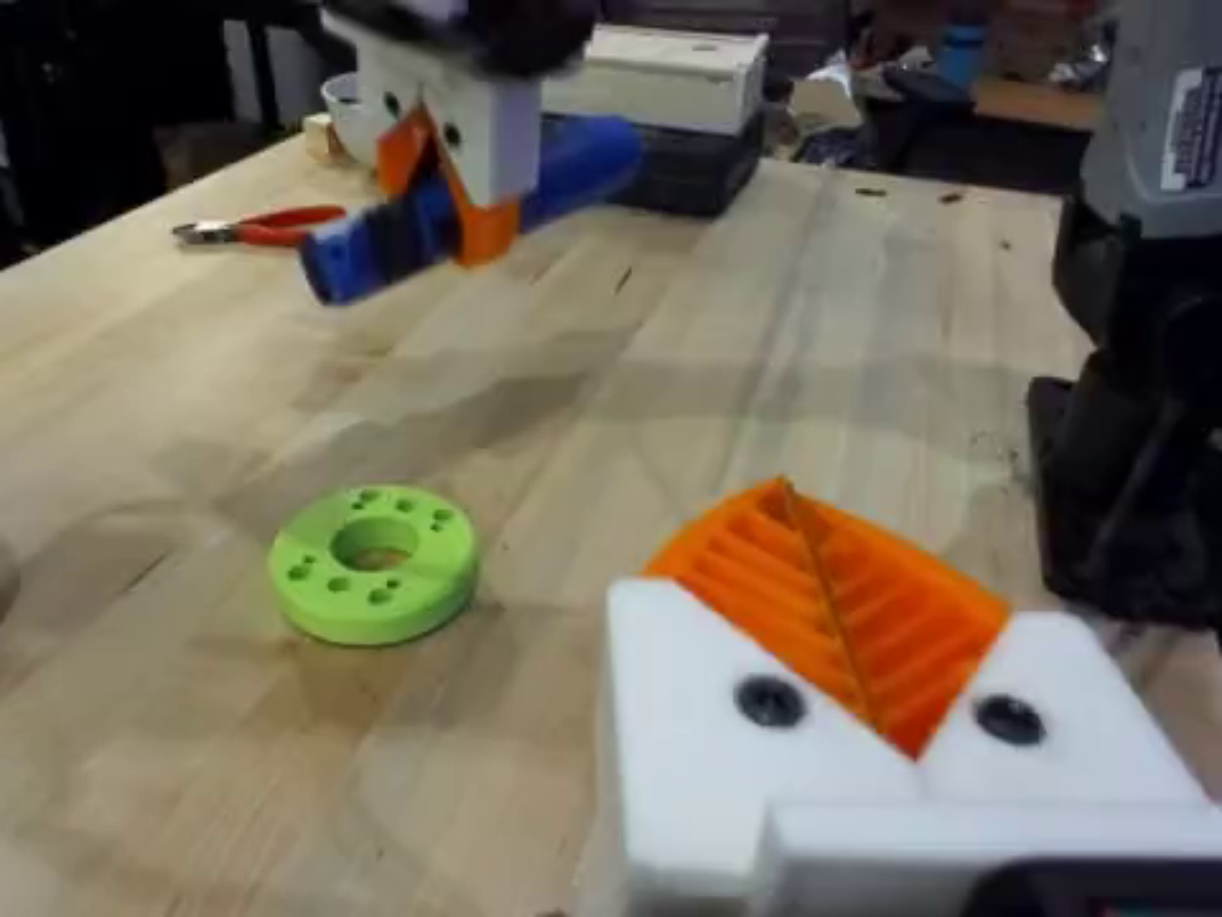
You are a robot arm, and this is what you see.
Q1. From this photo, how wide is the bright green disc?
Options: 18.0 cm | 8.7 cm | 37.2 cm
A1. 8.7 cm

